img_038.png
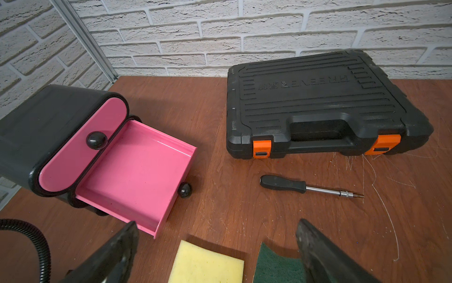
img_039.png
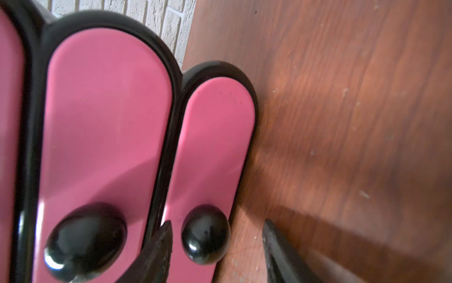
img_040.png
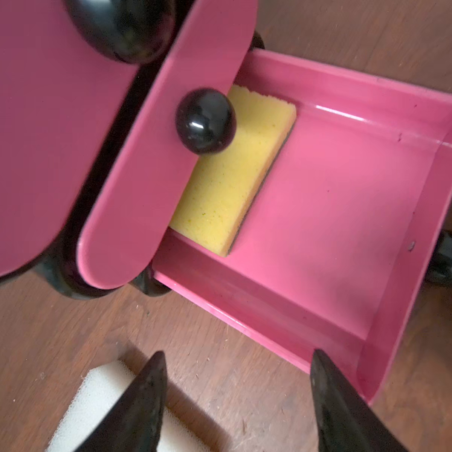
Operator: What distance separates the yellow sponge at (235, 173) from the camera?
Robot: 0.183 m
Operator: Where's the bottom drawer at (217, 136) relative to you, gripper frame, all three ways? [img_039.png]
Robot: left by 0.001 m, up by 0.046 m and forward by 0.024 m
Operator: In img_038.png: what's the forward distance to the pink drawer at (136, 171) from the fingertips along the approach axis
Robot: 0.204 m
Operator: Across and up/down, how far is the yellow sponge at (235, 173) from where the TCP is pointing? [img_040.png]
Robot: left by 0.005 m and up by 0.036 m
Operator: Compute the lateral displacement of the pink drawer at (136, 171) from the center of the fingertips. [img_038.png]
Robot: left by 0.172 m
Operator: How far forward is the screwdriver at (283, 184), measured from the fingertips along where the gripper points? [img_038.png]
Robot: 0.184 m
